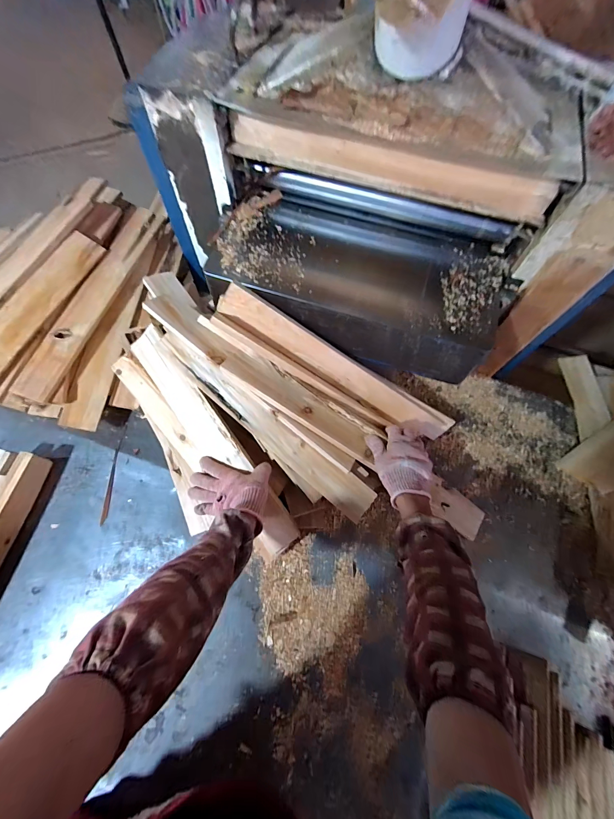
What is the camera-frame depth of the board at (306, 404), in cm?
59.1
